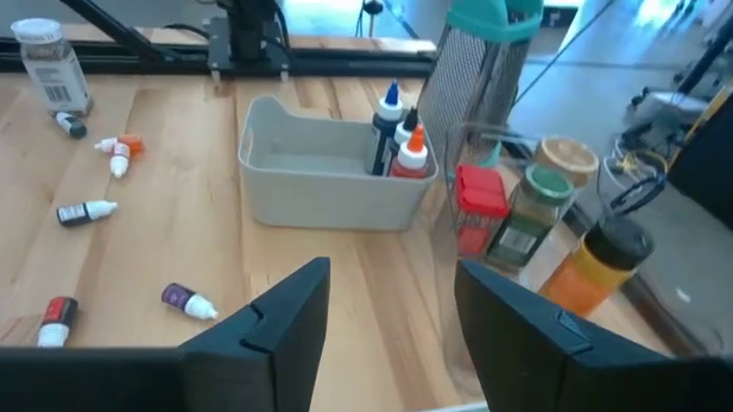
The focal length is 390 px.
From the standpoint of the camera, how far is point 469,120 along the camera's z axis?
46.7 centimetres

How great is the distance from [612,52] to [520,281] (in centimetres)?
426.1

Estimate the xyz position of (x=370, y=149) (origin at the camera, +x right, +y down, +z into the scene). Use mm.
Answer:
(4, -70, 473)

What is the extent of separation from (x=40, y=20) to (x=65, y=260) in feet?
0.984

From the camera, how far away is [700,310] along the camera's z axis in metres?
1.561

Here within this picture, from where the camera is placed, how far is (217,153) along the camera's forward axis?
48.2cm

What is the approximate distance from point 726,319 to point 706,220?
673 millimetres

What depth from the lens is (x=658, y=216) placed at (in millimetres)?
1969

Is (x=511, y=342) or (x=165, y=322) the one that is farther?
(x=165, y=322)

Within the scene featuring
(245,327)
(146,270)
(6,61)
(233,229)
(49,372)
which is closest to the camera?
(49,372)

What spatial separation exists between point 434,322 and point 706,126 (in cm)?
239.4

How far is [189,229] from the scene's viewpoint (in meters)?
0.391

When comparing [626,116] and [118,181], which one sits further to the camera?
[626,116]

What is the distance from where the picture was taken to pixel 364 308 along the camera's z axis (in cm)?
35.5

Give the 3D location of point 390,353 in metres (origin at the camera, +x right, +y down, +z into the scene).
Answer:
(0.020, 0.125, 0.328)

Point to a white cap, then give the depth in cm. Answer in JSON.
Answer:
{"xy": [37, 31], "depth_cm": 42.1}

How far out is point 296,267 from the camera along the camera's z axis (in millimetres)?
377

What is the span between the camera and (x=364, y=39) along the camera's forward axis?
2.651ft
